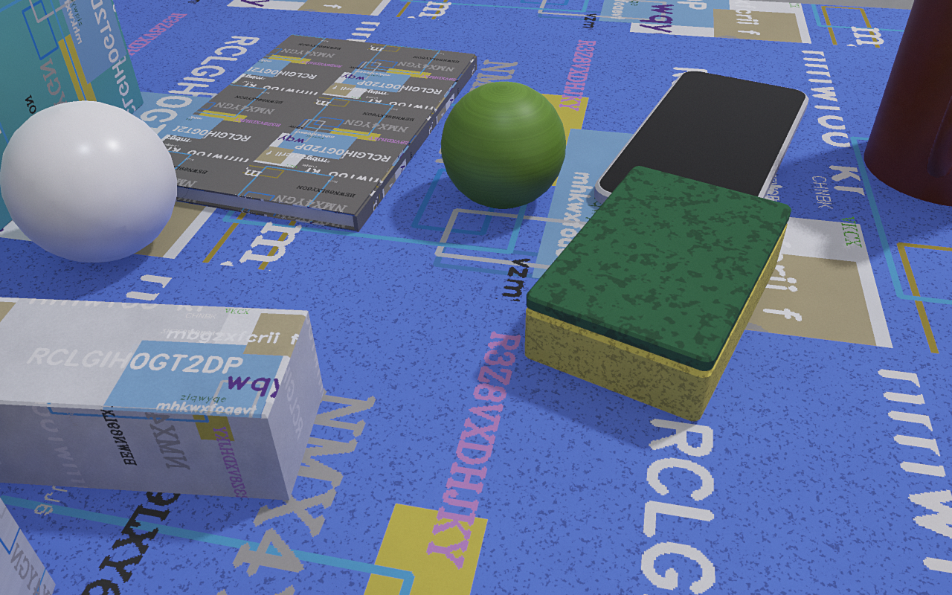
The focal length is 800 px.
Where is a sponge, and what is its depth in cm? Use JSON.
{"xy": [657, 289], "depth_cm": 28.1}
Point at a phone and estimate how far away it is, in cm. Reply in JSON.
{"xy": [713, 134], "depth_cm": 41.3}
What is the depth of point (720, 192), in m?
0.329
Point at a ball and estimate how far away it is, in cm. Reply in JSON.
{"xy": [503, 145], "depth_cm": 33.8}
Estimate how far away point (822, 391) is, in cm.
28.4
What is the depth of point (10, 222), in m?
0.375
